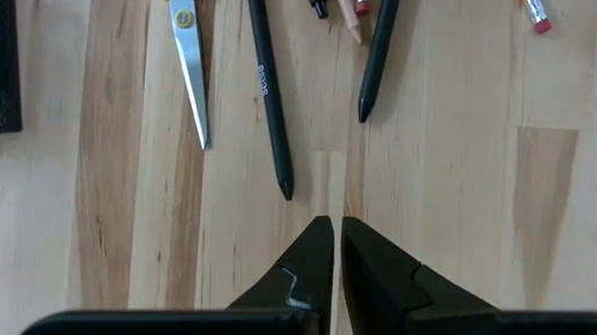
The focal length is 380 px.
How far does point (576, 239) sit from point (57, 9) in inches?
14.05

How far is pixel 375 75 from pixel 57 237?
23.1cm

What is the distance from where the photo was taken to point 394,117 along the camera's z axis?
222mm

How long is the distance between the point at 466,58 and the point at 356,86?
2.57 inches

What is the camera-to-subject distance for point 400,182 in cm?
22.0

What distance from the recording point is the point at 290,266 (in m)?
0.073

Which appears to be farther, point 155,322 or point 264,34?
point 264,34

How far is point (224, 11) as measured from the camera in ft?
0.803

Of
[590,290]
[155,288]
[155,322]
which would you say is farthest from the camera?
[155,288]

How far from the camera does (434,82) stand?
219 millimetres

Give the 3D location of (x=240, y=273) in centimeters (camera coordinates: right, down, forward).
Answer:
(-3.6, 6.5, 23.3)

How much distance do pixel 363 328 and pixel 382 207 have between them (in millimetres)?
142

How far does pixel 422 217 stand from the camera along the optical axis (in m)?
0.217

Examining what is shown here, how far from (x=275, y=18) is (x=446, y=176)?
0.465 ft

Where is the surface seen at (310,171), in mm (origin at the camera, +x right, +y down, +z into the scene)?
(7, 2, 228)

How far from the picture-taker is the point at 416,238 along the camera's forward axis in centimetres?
21.7

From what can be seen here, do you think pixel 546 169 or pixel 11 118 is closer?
pixel 546 169

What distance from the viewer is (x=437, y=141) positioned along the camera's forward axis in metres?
0.217

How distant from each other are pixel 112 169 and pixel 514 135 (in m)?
0.249

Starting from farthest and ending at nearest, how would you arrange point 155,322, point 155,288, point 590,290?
point 155,288
point 590,290
point 155,322

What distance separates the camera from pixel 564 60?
0.208 meters

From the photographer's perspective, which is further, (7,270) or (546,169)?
(7,270)

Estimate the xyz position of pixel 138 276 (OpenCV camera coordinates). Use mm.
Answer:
(-102, 70, 244)
